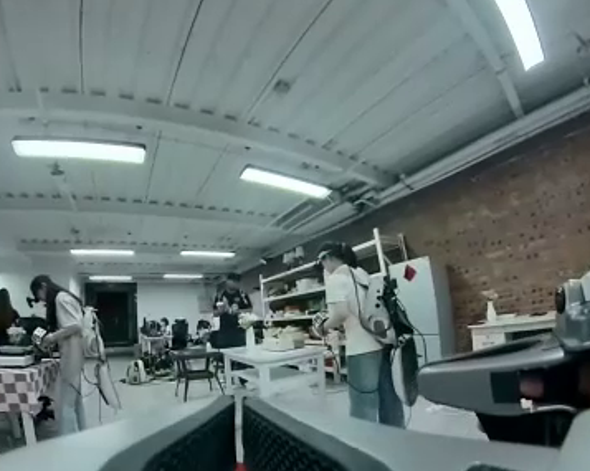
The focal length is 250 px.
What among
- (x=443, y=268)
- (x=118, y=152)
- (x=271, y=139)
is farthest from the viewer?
(x=443, y=268)

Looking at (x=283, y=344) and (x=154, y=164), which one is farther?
(x=154, y=164)

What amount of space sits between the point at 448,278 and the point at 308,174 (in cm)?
234.5

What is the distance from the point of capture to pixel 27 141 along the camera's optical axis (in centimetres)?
127.7

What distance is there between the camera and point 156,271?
4.892 m

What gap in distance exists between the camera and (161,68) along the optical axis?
162.9 centimetres

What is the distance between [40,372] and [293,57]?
3092mm

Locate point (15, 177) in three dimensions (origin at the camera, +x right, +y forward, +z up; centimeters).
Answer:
(-341.3, 192.2, 90.5)

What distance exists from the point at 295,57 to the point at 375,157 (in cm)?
195.3

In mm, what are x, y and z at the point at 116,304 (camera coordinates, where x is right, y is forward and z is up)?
(-4168, 4714, -1580)

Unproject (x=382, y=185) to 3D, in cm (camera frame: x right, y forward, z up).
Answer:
(128.8, 369.8, 73.3)

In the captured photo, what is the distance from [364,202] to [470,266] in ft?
5.546

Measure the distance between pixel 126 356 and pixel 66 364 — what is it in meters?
4.364

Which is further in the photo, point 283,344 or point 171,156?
point 171,156

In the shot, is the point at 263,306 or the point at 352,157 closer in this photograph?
the point at 352,157

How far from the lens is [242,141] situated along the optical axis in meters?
2.416

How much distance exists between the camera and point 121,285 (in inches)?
192.74

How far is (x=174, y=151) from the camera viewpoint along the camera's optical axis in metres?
2.585

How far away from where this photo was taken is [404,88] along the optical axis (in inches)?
90.87

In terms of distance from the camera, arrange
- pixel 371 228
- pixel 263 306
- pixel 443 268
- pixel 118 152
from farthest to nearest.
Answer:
pixel 263 306
pixel 371 228
pixel 443 268
pixel 118 152

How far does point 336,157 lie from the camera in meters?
3.194

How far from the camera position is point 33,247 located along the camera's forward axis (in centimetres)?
324.4

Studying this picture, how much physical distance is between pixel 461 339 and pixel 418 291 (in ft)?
3.048
